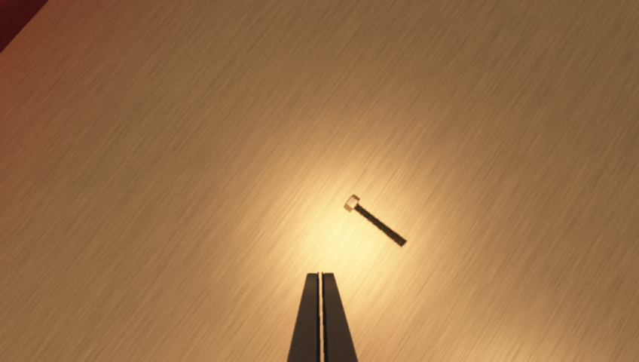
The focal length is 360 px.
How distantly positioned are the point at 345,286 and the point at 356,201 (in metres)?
0.05

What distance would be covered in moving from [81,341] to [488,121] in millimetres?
288

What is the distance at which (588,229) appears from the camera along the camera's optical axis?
214 millimetres

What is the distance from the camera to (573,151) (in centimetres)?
22.3

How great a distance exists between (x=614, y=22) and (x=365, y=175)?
19.6 cm

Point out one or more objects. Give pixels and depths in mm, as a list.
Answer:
- bolt (373, 220): 216 mm

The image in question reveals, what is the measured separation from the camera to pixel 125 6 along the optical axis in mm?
260

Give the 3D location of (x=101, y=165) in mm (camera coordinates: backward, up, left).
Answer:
(-238, 10, 145)

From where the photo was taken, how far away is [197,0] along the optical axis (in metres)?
0.26

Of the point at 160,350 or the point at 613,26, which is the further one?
the point at 613,26

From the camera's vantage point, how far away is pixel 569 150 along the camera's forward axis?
223mm

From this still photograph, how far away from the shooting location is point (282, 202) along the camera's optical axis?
0.23 m

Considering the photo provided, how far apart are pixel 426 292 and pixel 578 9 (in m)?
0.21

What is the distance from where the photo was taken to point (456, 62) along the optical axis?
0.24 meters

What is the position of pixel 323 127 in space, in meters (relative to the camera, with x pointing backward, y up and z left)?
(-0.235, 0.035, -0.003)

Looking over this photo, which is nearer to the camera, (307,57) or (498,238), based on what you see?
(498,238)

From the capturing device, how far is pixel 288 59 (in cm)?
24.5

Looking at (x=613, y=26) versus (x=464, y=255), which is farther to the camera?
(x=613, y=26)
